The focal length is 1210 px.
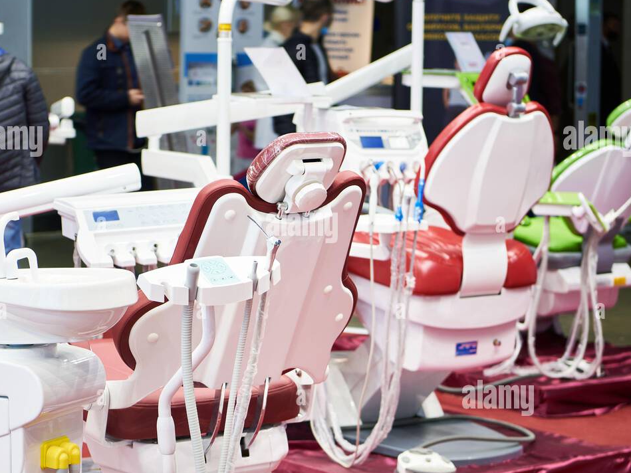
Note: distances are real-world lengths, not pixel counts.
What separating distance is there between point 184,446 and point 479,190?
1.46 metres

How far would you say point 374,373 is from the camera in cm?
442

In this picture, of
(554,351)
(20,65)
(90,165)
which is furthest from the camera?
(90,165)

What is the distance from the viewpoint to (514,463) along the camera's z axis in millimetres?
4156

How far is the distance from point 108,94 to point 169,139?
3.88 ft

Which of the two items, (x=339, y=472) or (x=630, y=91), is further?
(x=630, y=91)

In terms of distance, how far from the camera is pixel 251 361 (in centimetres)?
249

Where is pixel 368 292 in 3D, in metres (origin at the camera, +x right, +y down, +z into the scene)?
(0.19, 0.20, 4.28)

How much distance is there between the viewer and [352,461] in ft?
13.3

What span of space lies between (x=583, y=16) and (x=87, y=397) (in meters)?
7.38

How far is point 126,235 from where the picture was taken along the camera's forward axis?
340 cm

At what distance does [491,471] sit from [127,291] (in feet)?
6.72

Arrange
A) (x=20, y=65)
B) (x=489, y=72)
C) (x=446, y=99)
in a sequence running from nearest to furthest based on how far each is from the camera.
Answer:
(x=489, y=72), (x=20, y=65), (x=446, y=99)

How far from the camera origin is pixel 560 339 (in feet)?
20.1

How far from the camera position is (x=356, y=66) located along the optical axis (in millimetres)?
9018

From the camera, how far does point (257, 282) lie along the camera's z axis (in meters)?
2.32

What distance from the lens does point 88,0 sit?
8.72 m

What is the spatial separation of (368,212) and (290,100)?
0.50 m

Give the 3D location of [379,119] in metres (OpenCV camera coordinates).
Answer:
(0.25, -0.45, 4.69)

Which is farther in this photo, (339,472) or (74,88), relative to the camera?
(74,88)

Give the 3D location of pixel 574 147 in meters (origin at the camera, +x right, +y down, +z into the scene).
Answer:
(1.99, -0.69, 9.35)

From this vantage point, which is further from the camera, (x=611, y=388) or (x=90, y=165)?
(x=90, y=165)

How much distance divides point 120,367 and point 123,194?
1.93ft
